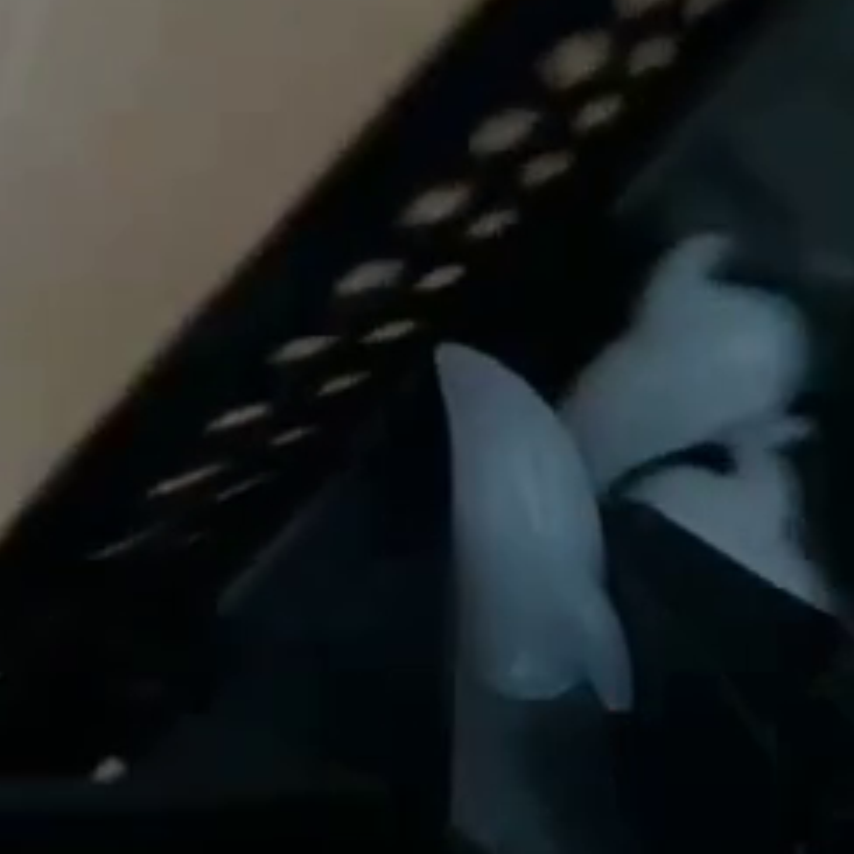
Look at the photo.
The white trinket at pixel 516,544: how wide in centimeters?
1.3 centimeters.
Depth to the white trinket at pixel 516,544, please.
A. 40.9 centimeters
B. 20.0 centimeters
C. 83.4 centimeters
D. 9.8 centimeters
D. 9.8 centimeters
